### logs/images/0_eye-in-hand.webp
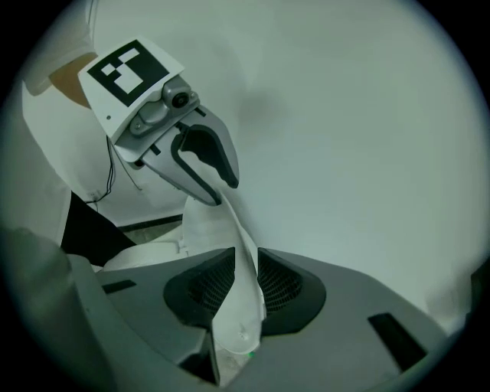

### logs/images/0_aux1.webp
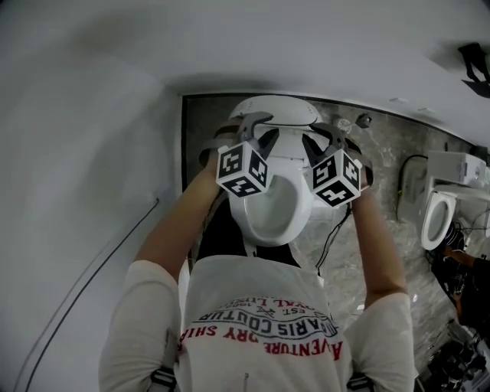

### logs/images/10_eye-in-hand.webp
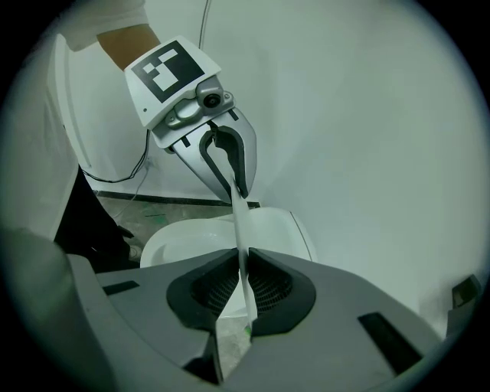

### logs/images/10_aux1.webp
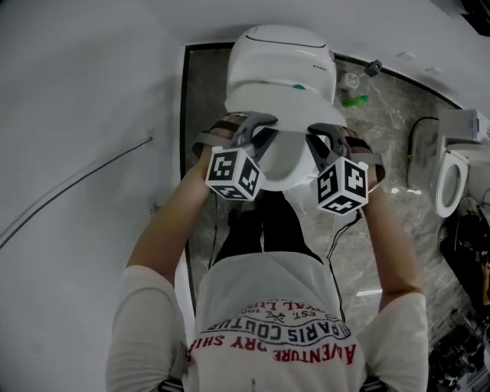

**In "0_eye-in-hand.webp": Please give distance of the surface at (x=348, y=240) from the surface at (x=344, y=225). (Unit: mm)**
Around 43 mm

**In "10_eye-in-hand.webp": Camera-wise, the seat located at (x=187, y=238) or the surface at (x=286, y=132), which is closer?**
The seat located at (x=187, y=238)

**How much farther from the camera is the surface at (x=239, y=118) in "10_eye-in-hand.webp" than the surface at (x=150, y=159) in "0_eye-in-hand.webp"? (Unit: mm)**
35 mm

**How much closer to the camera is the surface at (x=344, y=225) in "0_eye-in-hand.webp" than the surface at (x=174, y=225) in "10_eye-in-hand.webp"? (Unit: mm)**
164 mm

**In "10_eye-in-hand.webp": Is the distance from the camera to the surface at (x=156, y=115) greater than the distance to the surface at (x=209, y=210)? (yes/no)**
No

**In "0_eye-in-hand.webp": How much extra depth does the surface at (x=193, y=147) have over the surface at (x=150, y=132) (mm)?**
Around 69 mm

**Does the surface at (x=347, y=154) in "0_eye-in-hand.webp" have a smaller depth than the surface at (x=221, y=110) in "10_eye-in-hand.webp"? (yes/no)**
No

